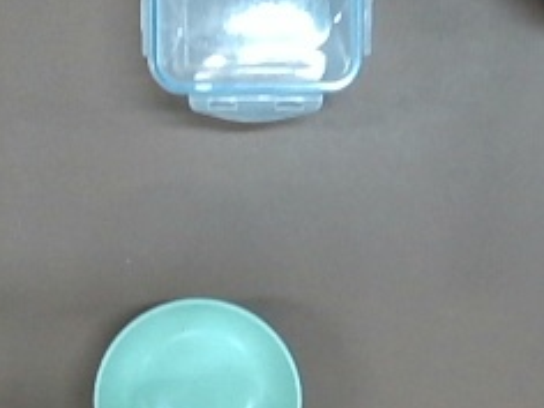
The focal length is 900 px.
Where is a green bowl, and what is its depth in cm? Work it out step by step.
Location: (194, 379)
Edges: (95, 399), (300, 399)
Span in the image = 300 − 95 = 205 px
Actual span ≈ 13.7 cm
Distance = focal length × actual span / span in the image = 900 × 13.7 / 205 = 60.1 cm
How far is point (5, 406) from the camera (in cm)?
62.1
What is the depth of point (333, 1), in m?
0.59
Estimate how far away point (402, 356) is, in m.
0.63
